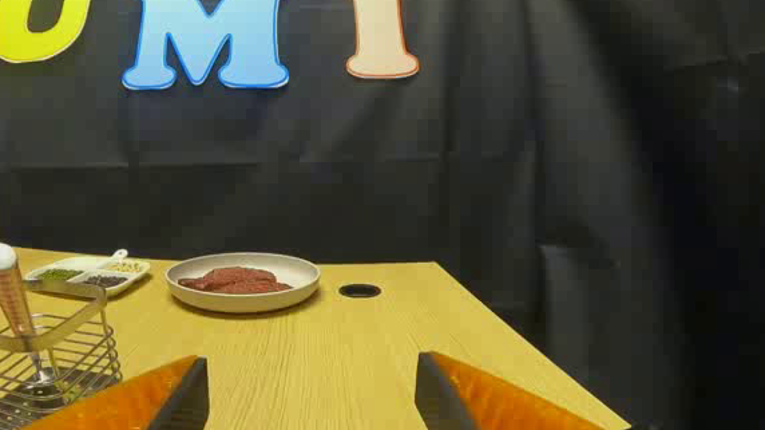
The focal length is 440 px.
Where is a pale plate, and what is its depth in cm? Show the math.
Pixel: (294, 271)
Endpoints: (169, 283), (318, 283)
Size in pixels = 318 - 169 = 149 px
Real size ≈ 19.6 cm
Distance from the camera = focal length × real size / size in pixels = 440 × 19.6 / 149 = 57.9 cm
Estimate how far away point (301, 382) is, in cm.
31.2
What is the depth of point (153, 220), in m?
0.84
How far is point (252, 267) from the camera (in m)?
0.64
